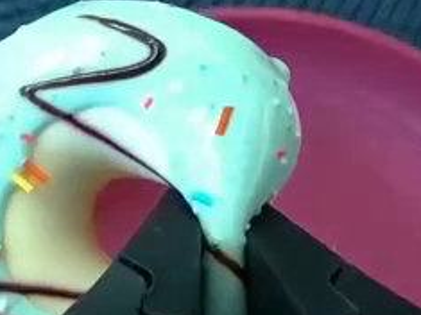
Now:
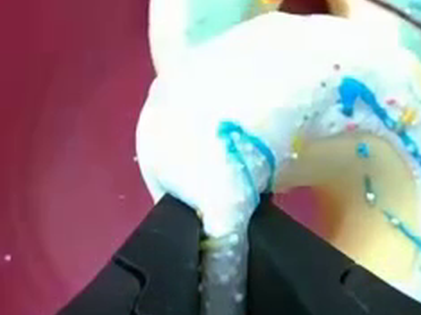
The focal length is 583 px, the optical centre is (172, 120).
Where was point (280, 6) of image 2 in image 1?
hidden
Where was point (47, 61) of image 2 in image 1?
out of view
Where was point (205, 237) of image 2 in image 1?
on the gripper
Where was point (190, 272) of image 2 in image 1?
on the gripper
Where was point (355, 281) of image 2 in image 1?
on the gripper
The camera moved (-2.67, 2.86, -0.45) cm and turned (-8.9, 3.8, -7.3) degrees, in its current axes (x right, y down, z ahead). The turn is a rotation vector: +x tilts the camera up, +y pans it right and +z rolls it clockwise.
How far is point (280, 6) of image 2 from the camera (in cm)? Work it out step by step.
Same point in image 1: hidden, so can't triangulate
Estimated depth ≈ 14.3 cm
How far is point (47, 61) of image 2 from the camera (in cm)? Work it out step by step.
Same point in image 1: out of view, so can't triangulate
Estimated depth ≈ 16.2 cm
